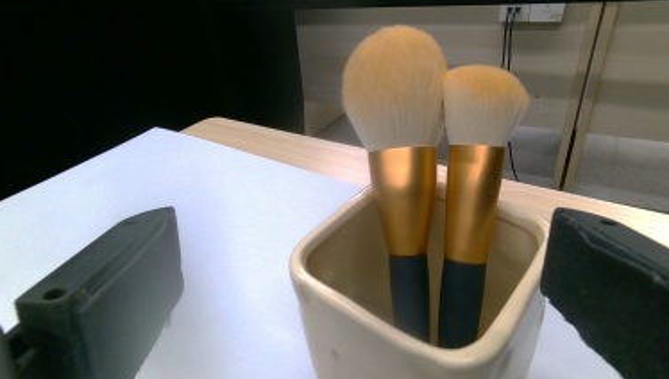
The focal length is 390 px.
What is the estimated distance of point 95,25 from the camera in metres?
1.091

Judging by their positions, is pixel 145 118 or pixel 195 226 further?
pixel 145 118

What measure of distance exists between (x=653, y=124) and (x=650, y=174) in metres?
0.202

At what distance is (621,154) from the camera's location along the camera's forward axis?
1261 millimetres

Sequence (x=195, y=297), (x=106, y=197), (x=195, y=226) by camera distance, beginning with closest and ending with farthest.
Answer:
(x=195, y=297) < (x=195, y=226) < (x=106, y=197)

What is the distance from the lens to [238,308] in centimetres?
27.1

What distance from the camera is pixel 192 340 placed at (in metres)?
0.252

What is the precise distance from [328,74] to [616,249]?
1629 millimetres

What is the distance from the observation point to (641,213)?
0.333m

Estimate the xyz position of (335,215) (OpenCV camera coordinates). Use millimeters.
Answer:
(0, 11, 168)

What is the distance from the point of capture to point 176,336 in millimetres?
255

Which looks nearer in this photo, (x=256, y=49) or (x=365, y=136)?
(x=365, y=136)

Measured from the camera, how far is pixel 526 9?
1135 mm

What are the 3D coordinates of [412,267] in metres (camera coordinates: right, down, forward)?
(0.032, 0.033, 0.162)

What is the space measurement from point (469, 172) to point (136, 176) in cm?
42.3

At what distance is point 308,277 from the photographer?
138 millimetres

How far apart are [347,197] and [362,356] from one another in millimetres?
242

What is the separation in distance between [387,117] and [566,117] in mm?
1318

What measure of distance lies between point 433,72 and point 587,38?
1.226 metres

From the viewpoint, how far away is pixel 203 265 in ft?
1.025

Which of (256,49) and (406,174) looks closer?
(406,174)

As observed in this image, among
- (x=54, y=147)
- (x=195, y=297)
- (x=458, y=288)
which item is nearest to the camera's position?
(x=458, y=288)

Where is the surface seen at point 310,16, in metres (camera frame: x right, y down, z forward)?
(-0.096, -0.675, 1.524)
